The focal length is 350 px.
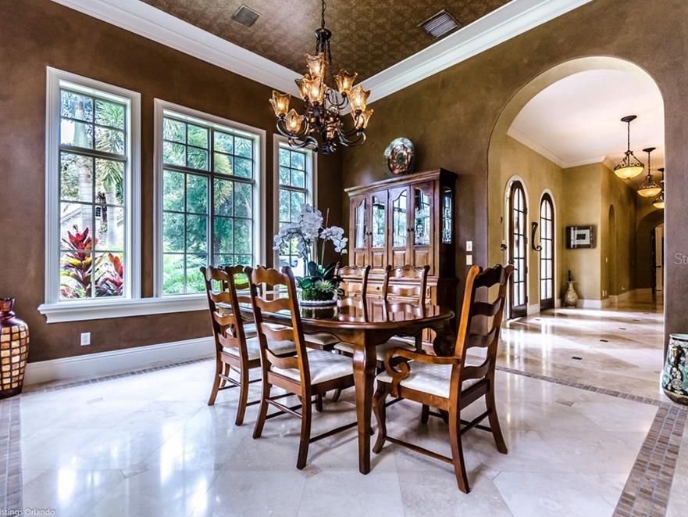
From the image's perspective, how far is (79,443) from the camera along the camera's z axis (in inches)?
79.1

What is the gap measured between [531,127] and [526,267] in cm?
255

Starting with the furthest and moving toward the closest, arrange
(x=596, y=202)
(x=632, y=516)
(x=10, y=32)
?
1. (x=596, y=202)
2. (x=10, y=32)
3. (x=632, y=516)

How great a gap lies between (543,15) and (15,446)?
5.30 meters

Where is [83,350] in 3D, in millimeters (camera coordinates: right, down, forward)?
(-2403, 841, 3245)

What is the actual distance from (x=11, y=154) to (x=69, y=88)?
81 cm

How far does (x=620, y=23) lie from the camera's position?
9.90ft

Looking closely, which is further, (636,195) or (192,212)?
(636,195)

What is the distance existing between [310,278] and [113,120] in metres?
2.79

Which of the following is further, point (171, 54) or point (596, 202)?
point (596, 202)

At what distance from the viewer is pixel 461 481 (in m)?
1.58

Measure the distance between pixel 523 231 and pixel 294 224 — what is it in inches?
227

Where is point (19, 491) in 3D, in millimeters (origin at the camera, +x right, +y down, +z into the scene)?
(-1454, 1041, 1577)

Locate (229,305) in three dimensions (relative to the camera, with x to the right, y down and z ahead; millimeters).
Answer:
(-801, 328, 2476)

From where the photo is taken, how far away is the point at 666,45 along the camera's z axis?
2.79 m

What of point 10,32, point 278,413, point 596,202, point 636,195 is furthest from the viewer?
point 636,195

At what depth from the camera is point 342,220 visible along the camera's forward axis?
5570 mm

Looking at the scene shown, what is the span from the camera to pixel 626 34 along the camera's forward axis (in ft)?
9.82

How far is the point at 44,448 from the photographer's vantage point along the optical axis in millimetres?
1948

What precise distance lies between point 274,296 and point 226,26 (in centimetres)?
294

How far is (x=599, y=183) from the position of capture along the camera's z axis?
7655 mm

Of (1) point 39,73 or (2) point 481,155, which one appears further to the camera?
(2) point 481,155

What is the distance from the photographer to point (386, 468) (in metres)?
1.76
